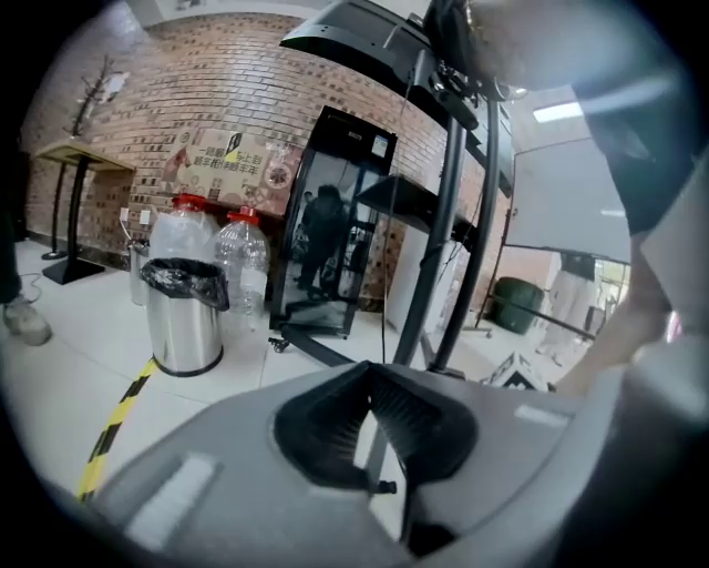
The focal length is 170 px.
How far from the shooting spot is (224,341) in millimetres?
492

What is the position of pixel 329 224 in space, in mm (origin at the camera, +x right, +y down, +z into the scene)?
(-115, -226, 621)

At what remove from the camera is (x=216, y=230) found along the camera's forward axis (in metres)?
0.465

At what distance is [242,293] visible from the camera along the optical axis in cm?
54.9

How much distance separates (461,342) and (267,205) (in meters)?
1.420

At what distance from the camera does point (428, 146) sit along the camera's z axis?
43.42 inches

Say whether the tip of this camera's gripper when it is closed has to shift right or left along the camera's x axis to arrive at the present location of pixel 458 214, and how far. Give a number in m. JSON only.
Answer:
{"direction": "right", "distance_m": 0.254}

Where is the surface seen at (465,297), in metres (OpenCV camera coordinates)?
(0.317, 0.044, 0.450)

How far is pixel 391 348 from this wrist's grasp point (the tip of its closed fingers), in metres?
0.763

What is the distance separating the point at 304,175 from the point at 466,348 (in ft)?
4.456

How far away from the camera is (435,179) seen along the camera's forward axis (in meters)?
1.057

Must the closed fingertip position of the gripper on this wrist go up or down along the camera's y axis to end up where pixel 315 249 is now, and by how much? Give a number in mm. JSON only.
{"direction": "up", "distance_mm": 185}

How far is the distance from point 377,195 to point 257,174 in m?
0.446

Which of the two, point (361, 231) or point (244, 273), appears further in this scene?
point (361, 231)

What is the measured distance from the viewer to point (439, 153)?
1.154 meters

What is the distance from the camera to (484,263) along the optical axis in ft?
5.652

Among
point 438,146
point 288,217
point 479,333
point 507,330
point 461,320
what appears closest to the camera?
point 461,320

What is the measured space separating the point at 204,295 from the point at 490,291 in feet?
5.579

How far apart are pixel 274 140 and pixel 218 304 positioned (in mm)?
593

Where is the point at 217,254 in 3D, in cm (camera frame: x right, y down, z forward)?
(-47.6, -9.6, 46.0)

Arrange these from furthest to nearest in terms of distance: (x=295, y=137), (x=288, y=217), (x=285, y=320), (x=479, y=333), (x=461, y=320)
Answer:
(x=479, y=333), (x=295, y=137), (x=285, y=320), (x=288, y=217), (x=461, y=320)

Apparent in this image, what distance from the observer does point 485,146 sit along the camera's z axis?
43.9cm

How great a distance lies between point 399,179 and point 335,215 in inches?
14.01

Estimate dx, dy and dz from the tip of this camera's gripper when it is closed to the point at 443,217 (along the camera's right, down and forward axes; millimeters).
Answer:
(168, -190, 207)

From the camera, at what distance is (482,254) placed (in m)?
0.416

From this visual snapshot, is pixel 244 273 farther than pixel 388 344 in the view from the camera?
No

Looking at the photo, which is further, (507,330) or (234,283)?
(507,330)
